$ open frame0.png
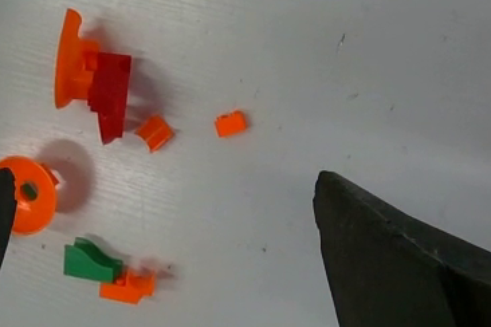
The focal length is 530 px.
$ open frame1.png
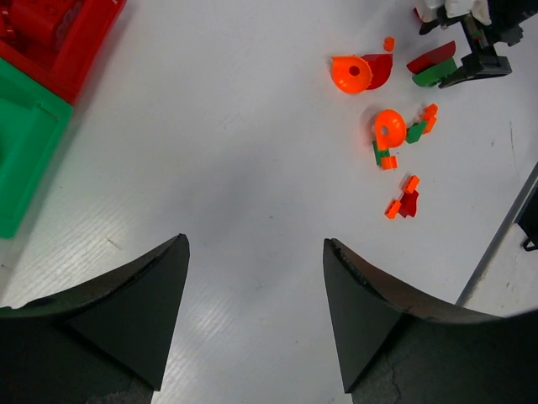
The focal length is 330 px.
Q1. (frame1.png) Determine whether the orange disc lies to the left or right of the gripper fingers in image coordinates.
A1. Right

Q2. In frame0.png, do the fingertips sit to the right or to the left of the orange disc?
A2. Right

